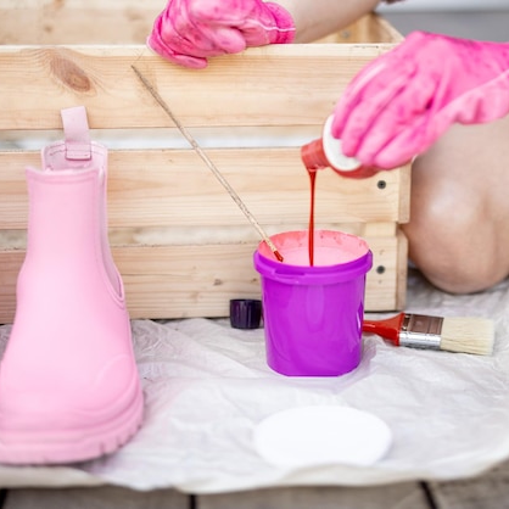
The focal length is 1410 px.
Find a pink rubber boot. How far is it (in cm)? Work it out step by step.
Pixel: (66, 322)
Edges: (59, 460), (78, 107)
Span in the image = sqrt((78 - 59)^2 + (460 - 107)^2) = 354 px
Actual span: about 25.8 cm
Depth = focal length * actual span / span in the image = 1410 * 25.8 / 354 = 102.8 cm
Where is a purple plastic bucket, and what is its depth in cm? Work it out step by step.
Pixel: (313, 302)
Edges: (311, 375), (315, 230)
Span in the image = sqrt((315 - 311)^2 + (375 - 230)^2) = 145 px
Actual span: about 11.5 cm
Depth = focal length * actual span / span in the image = 1410 * 11.5 / 145 = 111.8 cm
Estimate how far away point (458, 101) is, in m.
0.988
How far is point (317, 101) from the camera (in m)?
1.192
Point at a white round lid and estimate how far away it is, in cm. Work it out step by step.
Pixel: (322, 437)
Edges: (253, 437), (391, 436)
Span in the image = sqrt((391 - 253)^2 + (437 - 436)^2) = 138 px
Actual span: about 9.9 cm
Depth = focal length * actual span / span in the image = 1410 * 9.9 / 138 = 101.2 cm
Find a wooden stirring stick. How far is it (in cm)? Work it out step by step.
Pixel: (210, 166)
Edges: (132, 66), (283, 261)
Span in the image = sqrt((283 - 132)^2 + (261 - 66)^2) = 247 px
Actual span: about 19.8 cm
Depth = focal length * actual span / span in the image = 1410 * 19.8 / 247 = 113.0 cm
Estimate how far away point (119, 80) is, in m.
1.162
